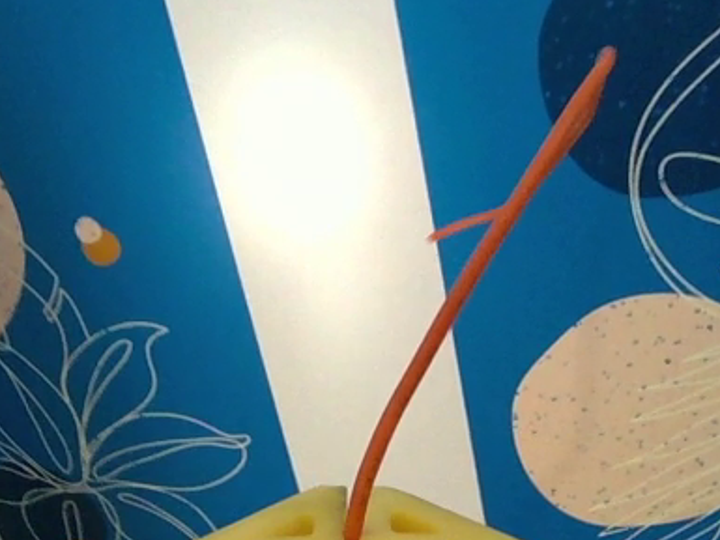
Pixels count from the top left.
[request] Which object has the greater depth, the surface at (124, 397) or the surface at (414, 154)?
[reply] the surface at (124, 397)
[request] Which object has the greater depth, the surface at (403, 12) or the surface at (307, 314)?
[reply] the surface at (307, 314)
[request] Which object has the greater depth, the surface at (245, 141) or the surface at (494, 539)?
[reply] the surface at (245, 141)
[request] Range to the surface at (636, 290)?
[reply] 42.9 cm
